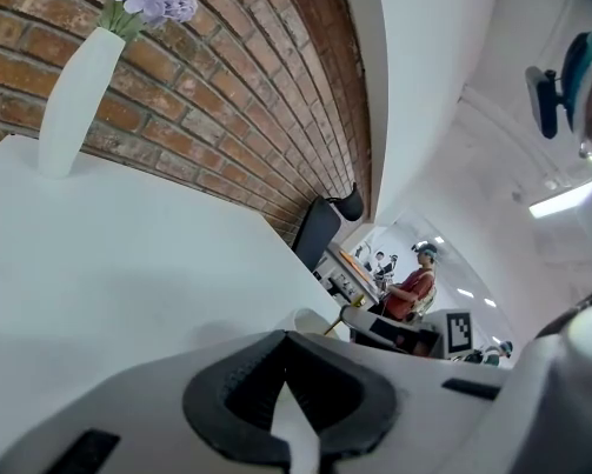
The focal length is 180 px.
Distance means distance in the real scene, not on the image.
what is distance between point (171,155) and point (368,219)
Approximately 313.4 cm

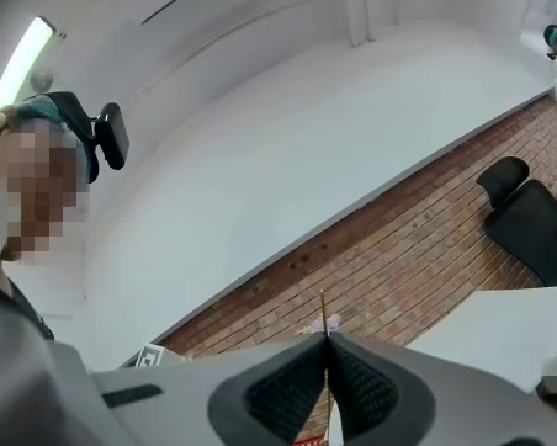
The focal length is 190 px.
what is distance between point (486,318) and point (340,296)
Approximately 63.7 cm

